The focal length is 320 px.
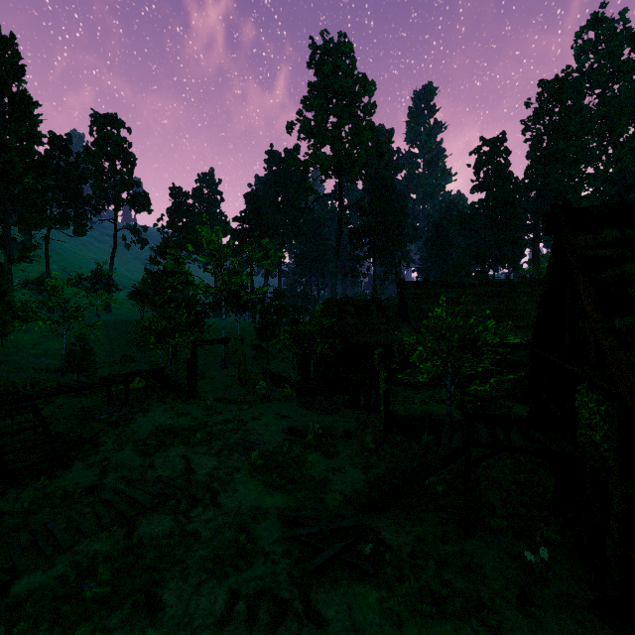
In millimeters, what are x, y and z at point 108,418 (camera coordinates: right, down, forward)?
(-9677, 4666, 14711)

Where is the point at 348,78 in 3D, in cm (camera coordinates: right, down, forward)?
(520, -3974, 5288)

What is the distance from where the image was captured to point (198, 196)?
2436 inches

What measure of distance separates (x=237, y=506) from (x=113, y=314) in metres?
51.4

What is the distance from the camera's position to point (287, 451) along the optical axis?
11297 millimetres

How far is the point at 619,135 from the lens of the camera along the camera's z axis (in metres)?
52.9

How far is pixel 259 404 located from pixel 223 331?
13772 mm

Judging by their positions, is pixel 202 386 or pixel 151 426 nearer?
pixel 151 426

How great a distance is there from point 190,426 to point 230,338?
9.09 m

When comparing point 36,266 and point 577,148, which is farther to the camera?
point 36,266

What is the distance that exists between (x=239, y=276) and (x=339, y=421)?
609 inches

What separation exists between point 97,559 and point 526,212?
73.5 m

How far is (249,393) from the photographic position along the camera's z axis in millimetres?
21156

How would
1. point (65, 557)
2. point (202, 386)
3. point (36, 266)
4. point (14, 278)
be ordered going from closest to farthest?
point (65, 557)
point (202, 386)
point (14, 278)
point (36, 266)

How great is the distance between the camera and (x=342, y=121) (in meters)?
53.1

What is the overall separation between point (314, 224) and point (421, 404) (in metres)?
59.4

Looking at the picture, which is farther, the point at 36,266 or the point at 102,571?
the point at 36,266

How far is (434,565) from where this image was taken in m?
6.50

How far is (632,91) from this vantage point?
47.3 meters

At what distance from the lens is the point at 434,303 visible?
2594cm

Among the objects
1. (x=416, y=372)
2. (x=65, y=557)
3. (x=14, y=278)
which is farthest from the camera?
(x=14, y=278)

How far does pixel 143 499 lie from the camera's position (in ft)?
29.7

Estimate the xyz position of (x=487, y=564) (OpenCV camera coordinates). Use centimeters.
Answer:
(348, 505, 650)
